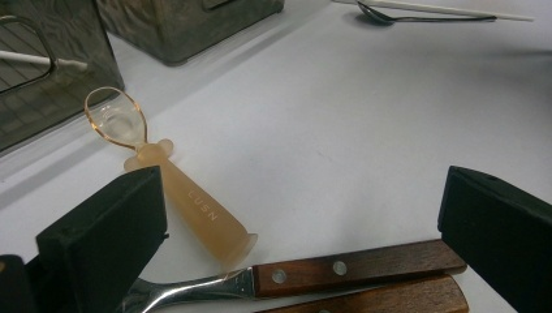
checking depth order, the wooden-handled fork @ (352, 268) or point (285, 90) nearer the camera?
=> The wooden-handled fork @ (352, 268) is the nearer one.
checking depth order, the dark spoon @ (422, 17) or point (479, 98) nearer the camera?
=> Point (479, 98) is the nearer one.
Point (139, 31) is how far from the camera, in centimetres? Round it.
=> 21 centimetres.
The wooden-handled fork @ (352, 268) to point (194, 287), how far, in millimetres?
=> Estimated: 67 millimetres.
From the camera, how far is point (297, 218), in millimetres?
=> It's about 147 millimetres away.
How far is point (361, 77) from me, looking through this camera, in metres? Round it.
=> I'd say 0.23 metres.
